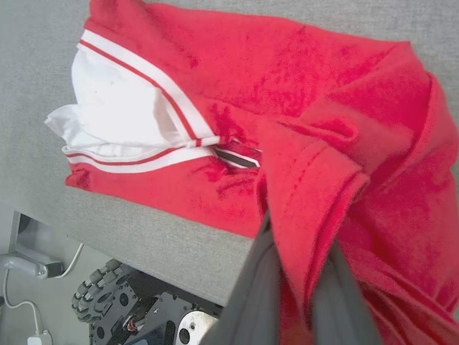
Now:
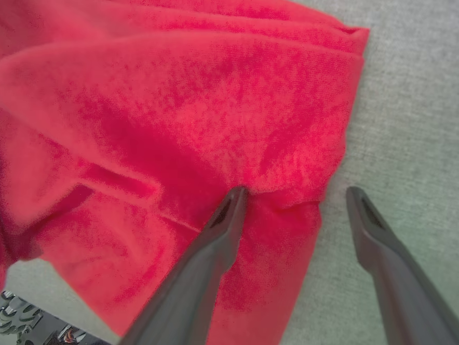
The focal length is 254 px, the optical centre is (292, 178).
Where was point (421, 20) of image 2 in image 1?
[357, 18]
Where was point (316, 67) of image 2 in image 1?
[294, 53]
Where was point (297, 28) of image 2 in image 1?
[283, 35]
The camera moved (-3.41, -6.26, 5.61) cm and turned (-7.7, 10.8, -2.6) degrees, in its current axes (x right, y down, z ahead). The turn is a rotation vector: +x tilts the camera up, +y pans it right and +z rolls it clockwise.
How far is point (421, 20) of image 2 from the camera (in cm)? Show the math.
Same point in image 1: (357, 18)
Lens distortion: small
Corrected for the turn = (357, 18) rotated by (7.7, -10.8, 2.6) degrees = (320, -25)
Disparity in x = 320 - 421 = -101 px
Pixels from centre = 320 - 292 = 28 px
Depth = (focal length * move right - pixels from centre * move ahead) / disparity = (254 * (-3.41) - 28 * 5.61) / (-101) = (-866.14 - 157.08) / (-101) = -1023.22 / (-101) = 10.1 cm
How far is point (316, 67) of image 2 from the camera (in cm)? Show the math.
Same point in image 1: (294, 53)
Lens distortion: small
Corrected for the turn = (294, 53) rotated by (7.7, -10.8, 2.6) degrees = (251, 4)
Disparity in x = 251 - 316 = -65 px
Pixels from centre = 251 - 292 = -41 px
Depth = (focal length * move right - pixels from centre * move ahead) / disparity = (254 * (-3.41) - (-41) * 5.61) / (-65) = (-866.14 - (-230.01)) / (-65) = -636.13 / (-65) = 9.8 cm
